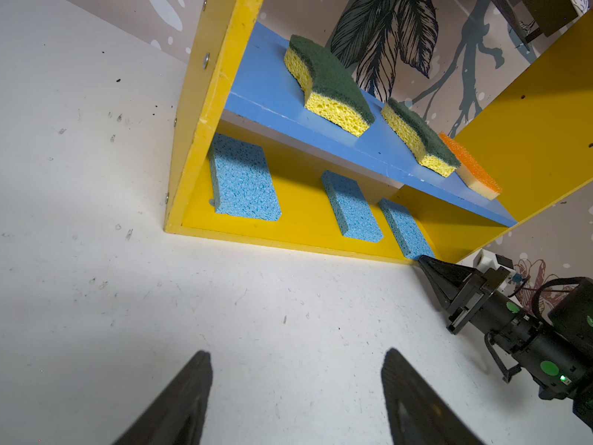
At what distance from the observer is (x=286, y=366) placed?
0.729 feet

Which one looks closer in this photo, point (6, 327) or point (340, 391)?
point (6, 327)

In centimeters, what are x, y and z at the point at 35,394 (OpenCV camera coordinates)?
(-14.4, 8.9, 13.9)

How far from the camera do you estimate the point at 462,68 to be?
0.568m

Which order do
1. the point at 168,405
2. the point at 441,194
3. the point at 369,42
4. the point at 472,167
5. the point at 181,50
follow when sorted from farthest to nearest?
1. the point at 369,42
2. the point at 181,50
3. the point at 472,167
4. the point at 441,194
5. the point at 168,405

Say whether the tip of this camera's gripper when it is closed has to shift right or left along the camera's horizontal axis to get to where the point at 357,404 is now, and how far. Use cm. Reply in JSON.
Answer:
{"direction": "right", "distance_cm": 5.8}

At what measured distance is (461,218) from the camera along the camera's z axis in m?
0.483

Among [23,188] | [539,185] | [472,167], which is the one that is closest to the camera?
[23,188]

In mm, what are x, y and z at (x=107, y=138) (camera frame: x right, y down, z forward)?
(-200, -82, 261)

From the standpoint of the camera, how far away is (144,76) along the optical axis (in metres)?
0.358

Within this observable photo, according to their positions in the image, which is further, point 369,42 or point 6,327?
point 369,42

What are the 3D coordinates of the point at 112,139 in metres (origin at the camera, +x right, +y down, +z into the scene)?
(-0.197, -0.083, 0.265)

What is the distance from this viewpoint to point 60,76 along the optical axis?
0.905 ft

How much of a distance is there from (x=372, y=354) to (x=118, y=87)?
0.434 m

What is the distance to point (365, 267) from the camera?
369mm

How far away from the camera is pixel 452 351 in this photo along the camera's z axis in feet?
1.188

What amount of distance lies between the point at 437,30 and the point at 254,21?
561mm

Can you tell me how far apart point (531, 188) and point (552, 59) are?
200 millimetres

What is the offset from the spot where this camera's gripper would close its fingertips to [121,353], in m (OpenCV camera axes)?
(-0.116, 0.033, 0.073)

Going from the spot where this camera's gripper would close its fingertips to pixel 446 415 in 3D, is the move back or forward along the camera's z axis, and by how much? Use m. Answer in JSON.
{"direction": "back", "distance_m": 0.030}

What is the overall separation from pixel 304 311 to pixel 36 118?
31.2 centimetres

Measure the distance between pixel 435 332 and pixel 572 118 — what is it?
364 millimetres

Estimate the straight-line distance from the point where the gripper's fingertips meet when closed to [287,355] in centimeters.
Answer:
14.8

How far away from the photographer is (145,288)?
199 mm

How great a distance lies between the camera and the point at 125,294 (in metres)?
0.190

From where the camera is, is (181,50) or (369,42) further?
(369,42)

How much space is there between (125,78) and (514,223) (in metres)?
0.618
